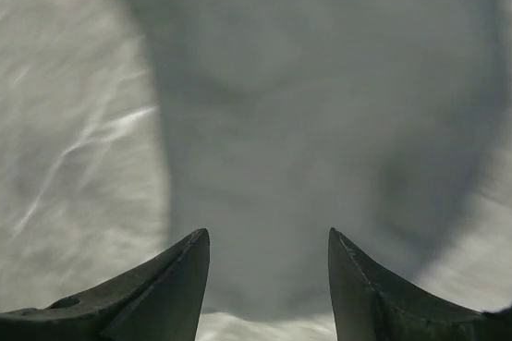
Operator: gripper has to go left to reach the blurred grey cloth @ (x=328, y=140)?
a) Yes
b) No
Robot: b)
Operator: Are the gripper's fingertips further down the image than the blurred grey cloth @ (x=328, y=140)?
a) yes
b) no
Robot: a)
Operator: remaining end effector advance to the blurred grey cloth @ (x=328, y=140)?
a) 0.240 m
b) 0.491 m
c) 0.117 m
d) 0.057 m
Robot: c)
